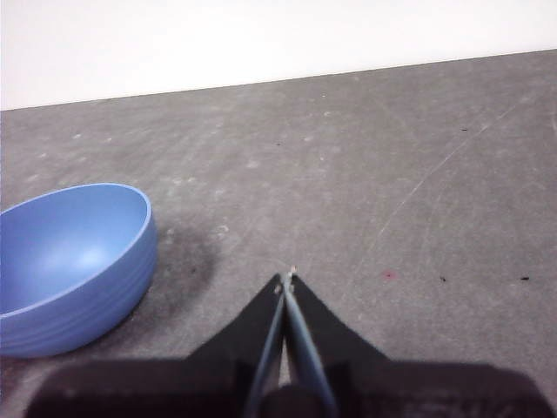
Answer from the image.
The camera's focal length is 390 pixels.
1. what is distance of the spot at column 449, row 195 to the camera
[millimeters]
363 mm.
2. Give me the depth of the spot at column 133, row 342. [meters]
0.279 m from the camera.
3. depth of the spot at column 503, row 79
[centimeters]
Estimated at 57.8 cm.
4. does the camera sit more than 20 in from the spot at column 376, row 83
Yes.
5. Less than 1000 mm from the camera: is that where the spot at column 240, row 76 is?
Yes.
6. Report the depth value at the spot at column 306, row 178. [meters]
Roughly 0.430 m from the viewpoint.
